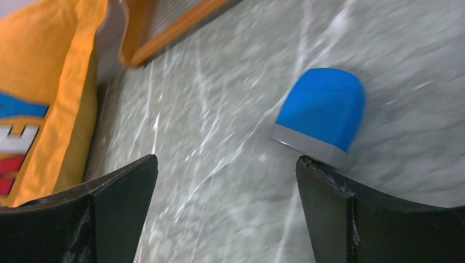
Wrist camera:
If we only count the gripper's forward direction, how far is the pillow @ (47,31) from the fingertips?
~12 in
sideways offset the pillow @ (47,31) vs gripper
left: 12 in
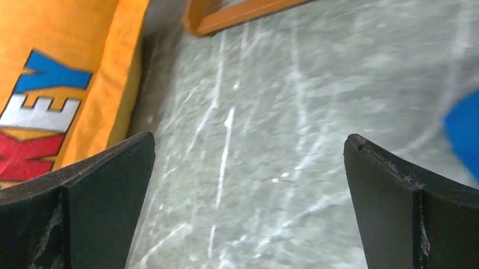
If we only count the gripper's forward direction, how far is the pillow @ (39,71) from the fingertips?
~7 in
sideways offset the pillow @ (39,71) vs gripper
left: 10 in
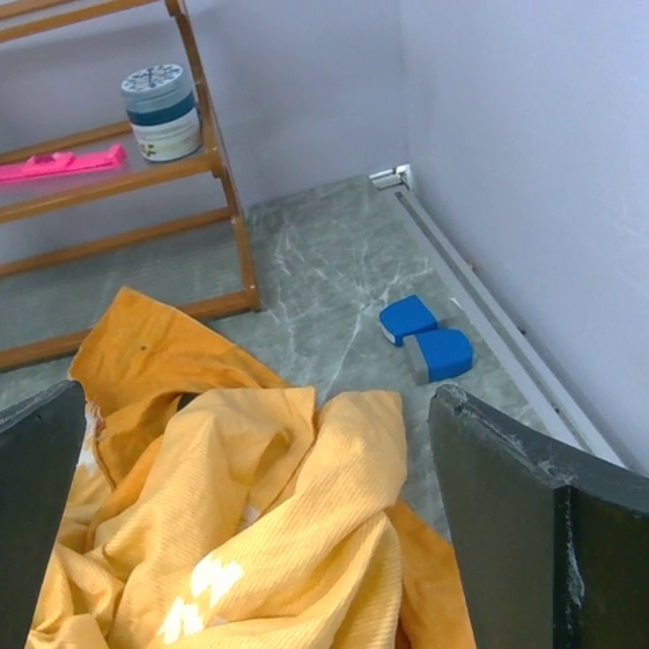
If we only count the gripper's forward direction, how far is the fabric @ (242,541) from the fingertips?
~1 in
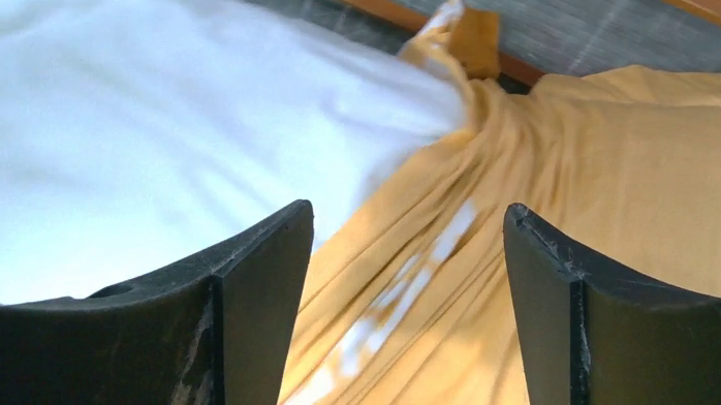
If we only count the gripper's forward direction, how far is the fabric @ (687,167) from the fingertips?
~3 in
